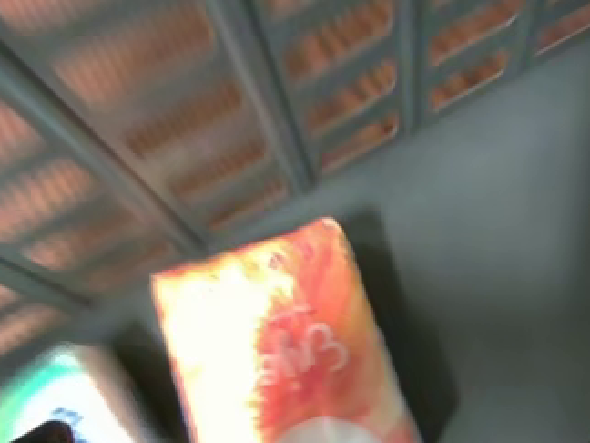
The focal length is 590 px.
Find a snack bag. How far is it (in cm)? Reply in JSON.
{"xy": [299, 422], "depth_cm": 14.5}
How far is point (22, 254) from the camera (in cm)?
13.4
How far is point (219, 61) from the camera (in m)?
0.11
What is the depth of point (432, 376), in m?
0.17
